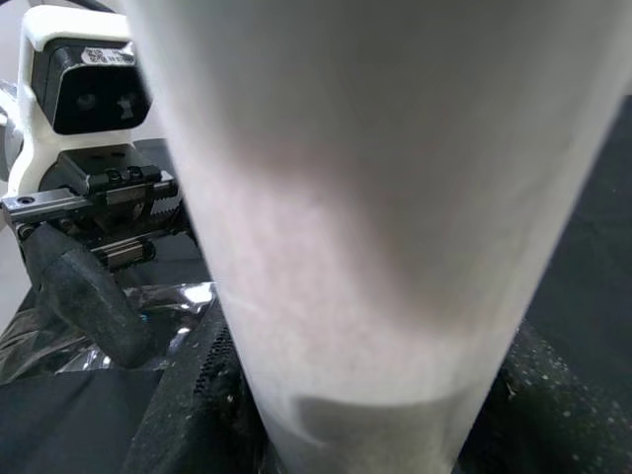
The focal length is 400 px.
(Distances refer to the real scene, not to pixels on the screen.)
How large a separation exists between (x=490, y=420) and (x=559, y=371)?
1.3 cm

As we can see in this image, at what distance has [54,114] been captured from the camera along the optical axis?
0.158 meters

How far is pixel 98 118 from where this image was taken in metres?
0.173

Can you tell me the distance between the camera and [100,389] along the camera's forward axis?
0.212 m

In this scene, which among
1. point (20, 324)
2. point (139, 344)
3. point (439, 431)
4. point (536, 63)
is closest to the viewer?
point (536, 63)

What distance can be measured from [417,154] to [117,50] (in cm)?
15.7

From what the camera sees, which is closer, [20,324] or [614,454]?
[614,454]

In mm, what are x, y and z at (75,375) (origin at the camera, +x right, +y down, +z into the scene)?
(-132, 78, 217)

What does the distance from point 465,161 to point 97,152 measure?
18.3 centimetres

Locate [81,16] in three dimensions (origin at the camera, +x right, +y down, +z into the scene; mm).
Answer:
(-87, -81, 148)

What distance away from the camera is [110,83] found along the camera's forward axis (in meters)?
0.161

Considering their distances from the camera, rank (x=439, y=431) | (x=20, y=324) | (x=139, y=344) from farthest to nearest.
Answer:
(x=20, y=324) → (x=139, y=344) → (x=439, y=431)

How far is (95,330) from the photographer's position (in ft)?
0.460

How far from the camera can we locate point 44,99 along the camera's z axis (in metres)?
0.157

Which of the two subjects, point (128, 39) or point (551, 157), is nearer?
point (551, 157)

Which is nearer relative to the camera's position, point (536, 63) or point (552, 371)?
point (536, 63)

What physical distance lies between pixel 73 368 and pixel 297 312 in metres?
0.221

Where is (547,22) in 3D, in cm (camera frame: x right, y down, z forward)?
(2.2, -2.0, 3.8)

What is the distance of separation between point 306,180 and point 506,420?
48 millimetres

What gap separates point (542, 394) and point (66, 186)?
0.191 meters

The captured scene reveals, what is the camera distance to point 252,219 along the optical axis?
0.168ft

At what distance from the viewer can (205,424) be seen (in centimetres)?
5.7

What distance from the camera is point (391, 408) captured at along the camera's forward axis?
5.7 centimetres
